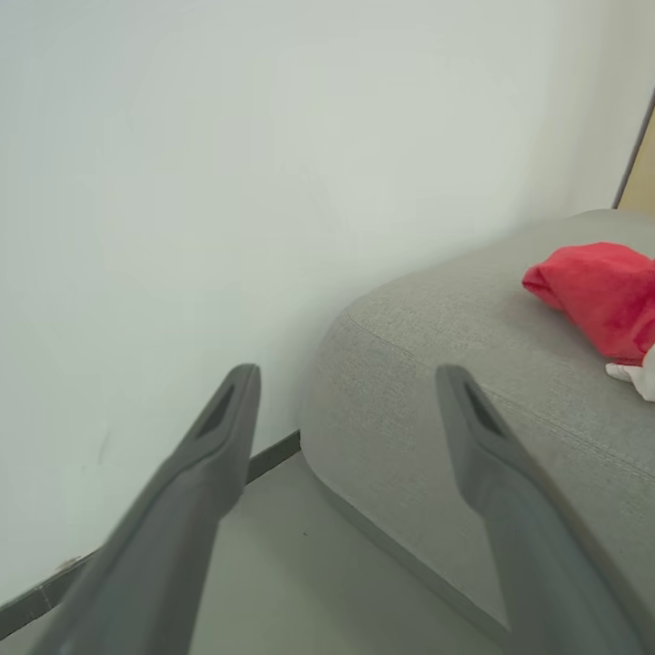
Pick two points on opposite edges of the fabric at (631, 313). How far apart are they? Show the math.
Actual span ≈ 10.9 cm
Endpoints: (623, 379), (640, 254)
Span in the image = √((640 − 623)² + (379 − 254)²) = 126 px
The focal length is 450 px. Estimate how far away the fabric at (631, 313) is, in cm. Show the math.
Distance = focal length × actual span ÷ span in the image = 450 × 10.9 ÷ 126 = 38.9 cm
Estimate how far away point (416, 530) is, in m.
0.452
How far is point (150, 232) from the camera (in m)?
0.412
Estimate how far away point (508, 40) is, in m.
0.721
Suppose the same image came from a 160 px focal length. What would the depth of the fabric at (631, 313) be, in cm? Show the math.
Distance = focal length × actual span ÷ span in the image = 160 × 10.9 ÷ 126 = 13.8 cm
